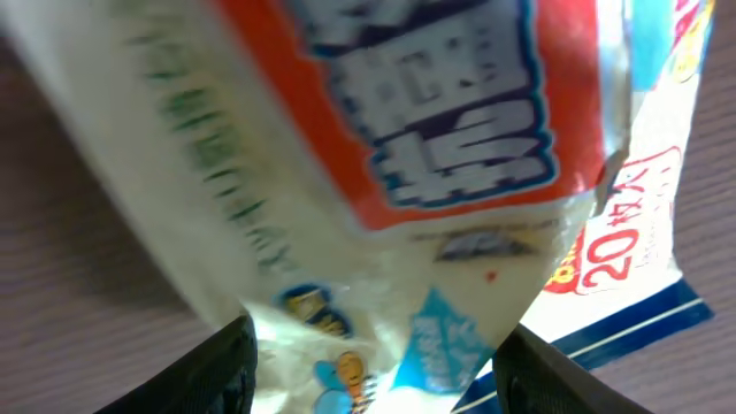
Q: What's the camera's distance to the point at (363, 227)? A rough figure will do.
A: about 0.06m
Q: What's the camera's distance to the point at (39, 254)? A rough figure will do.
A: about 0.09m
Q: What's the camera's distance to the point at (323, 20)? A rough figure will do.
A: about 0.05m
Q: What's the camera's distance to the point at (58, 156)? A rough figure will do.
A: about 0.08m
Q: What's the camera's distance to the point at (263, 331)? A rough figure will do.
A: about 0.08m
Q: What's the camera's distance to the point at (515, 269)? A rough figure will do.
A: about 0.07m
